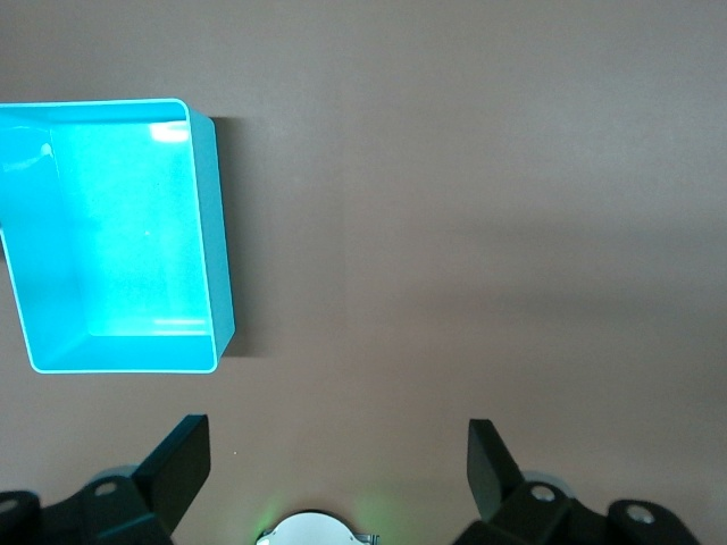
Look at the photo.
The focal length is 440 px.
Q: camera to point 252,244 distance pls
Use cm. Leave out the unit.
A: 60.7
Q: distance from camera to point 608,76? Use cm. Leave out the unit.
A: 54.3
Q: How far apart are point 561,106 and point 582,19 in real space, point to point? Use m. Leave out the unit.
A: 0.100
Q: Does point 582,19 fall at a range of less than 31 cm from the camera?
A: no
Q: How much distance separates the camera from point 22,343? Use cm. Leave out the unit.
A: 65.3
